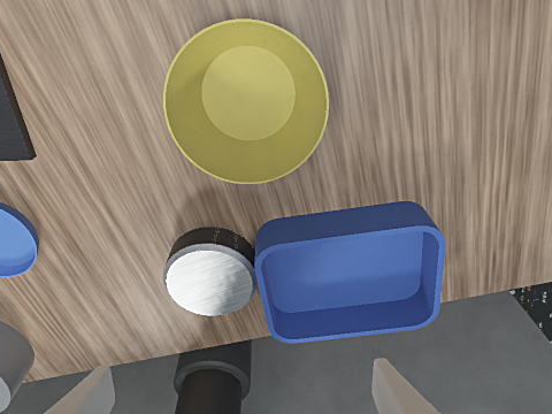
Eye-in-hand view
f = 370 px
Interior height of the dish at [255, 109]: 3.8 centimeters
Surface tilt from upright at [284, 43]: 24°
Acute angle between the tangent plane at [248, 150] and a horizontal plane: 62°
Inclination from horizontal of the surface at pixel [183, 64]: 67°
